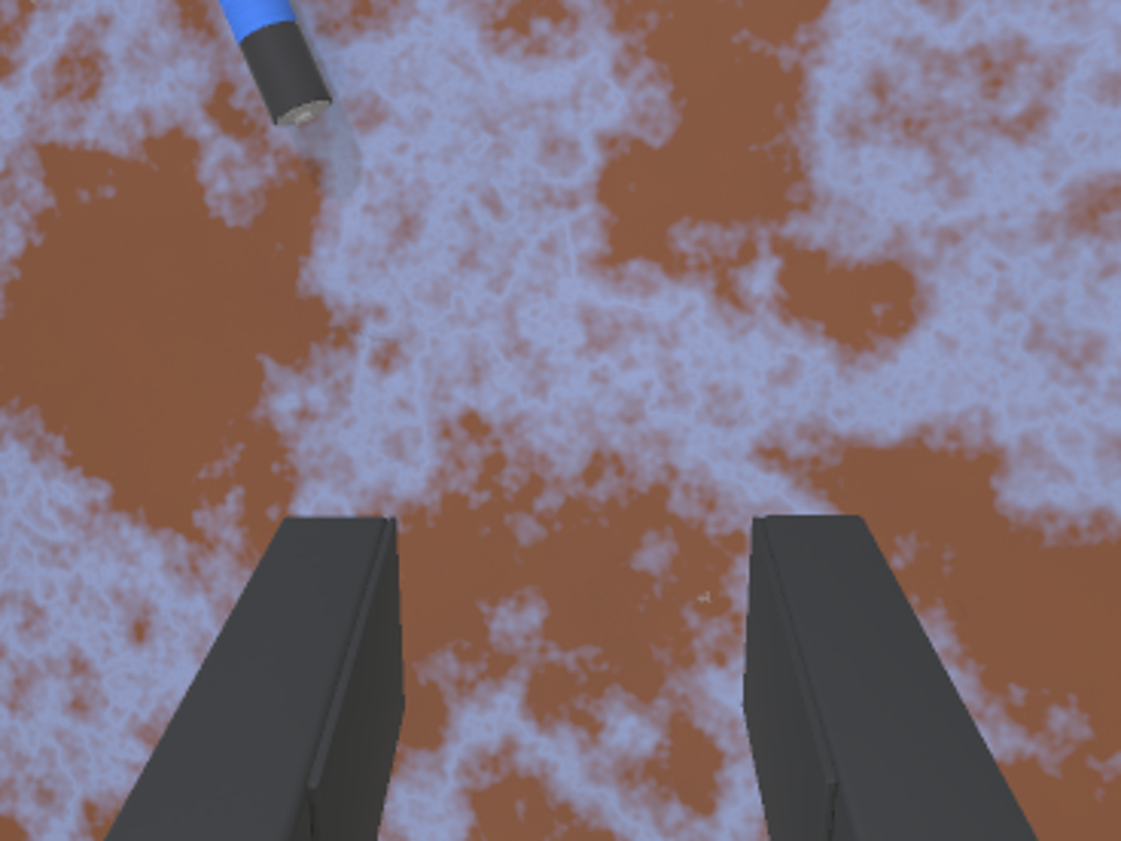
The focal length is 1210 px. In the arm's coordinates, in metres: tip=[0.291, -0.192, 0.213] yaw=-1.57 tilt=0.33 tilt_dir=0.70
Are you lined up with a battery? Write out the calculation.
Battery: at (257, 10)
Where the gripper would land: (730, 378)
Offset right in the picture ≈ -0.104 m
Offset up in the picture ≈ 0.080 m
Picture right, in the arm's axes = (cos(yaw), sin(yaw)) = (cos(-1.57), sin(-1.57)) = (0.001, -1.000)
Picture up, in the arm's axes = (-sin(yaw), cos(yaw)) = (1.000, 0.001)
Move = offset right × picture right + offset up × picture up = -0.104 × (0.001, -1.000) + 0.080 × (1.000, 0.001) = (0.080, 0.104) m
New position = tip + move = (0.291, -0.192) + (0.080, 0.104) = (0.371, -0.088) m
Length of the move = √(0.080² + 0.104²) = 0.131 m
Lined up (within 0.02 m)? 0.131 ≥ 0.02, so no
